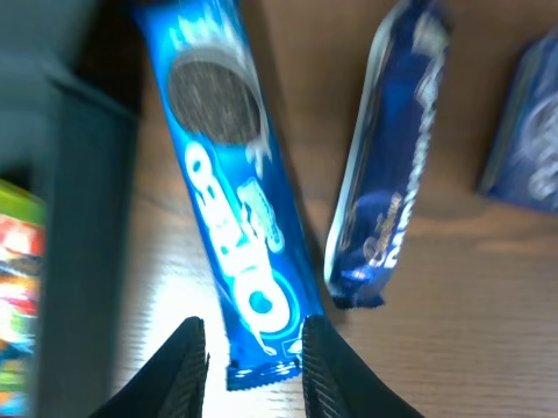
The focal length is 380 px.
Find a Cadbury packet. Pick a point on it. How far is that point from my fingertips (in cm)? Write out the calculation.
Where the fingertips would meet: at (248, 345), depth: about 9.5 cm
Cadbury packet: at (227, 150), depth: about 15.5 cm
Forward = object depth - fingertip depth = 15.5 - 9.5 = 6.0 cm
Right of the fingertips: about -0.9 cm
Down from the fingertips: about -5.8 cm
Total distance = sqrt(forward^2 + right^2 + down^2) = sqrt(6.0^2 + (-0.9)^2 + (-5.8)^2) = 8.4 cm
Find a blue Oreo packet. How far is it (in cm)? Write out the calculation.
Position in the image: (387, 156)
Edges: (351, 146), (425, 163)
Span in the image = sqrt((425 - 351)^2 + (163 - 146)^2) = 76 px
Actual span: about 3.4 cm
Depth = focal length * actual span / span in the image = 380 * 3.4 / 76 = 17.0 cm
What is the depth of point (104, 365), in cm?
19.4
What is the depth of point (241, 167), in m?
0.156
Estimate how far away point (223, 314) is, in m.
0.169
